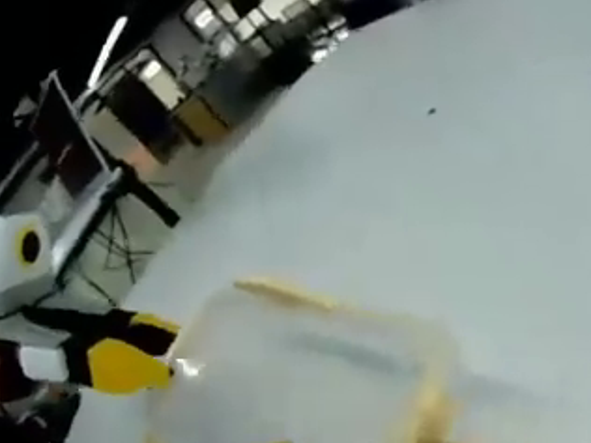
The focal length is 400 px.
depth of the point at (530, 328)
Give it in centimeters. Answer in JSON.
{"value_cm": 17.1}

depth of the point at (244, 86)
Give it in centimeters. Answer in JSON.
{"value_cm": 502.5}

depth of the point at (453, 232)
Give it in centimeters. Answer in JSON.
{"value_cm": 25.6}

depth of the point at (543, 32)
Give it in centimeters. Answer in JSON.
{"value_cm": 38.3}

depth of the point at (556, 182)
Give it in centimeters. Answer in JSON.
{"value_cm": 22.4}

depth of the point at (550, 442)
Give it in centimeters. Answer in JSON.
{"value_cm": 12.5}

